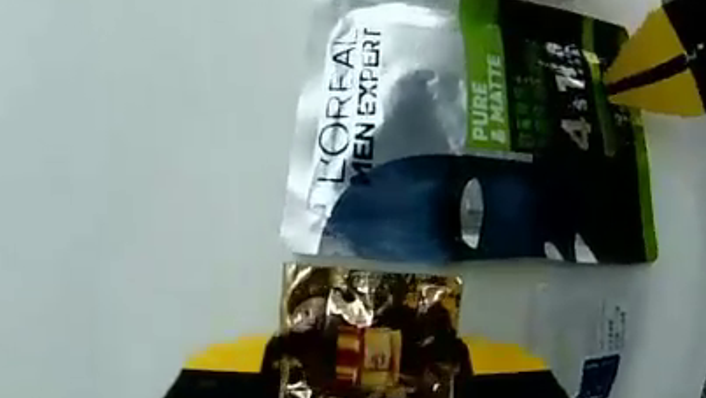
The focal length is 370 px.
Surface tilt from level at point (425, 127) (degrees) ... 0
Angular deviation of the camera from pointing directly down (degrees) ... 9
